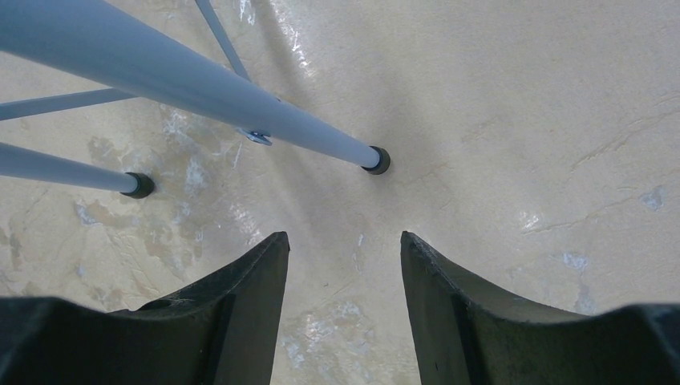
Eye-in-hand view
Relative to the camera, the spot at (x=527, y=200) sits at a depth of 25.6 centimetres.
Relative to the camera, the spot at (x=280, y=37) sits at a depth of 25.4 centimetres.
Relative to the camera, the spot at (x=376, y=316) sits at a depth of 27.7 centimetres.
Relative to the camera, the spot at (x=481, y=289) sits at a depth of 8.6 centimetres.
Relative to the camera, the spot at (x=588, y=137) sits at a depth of 24.8 centimetres.
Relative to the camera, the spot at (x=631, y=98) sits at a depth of 24.2 centimetres.
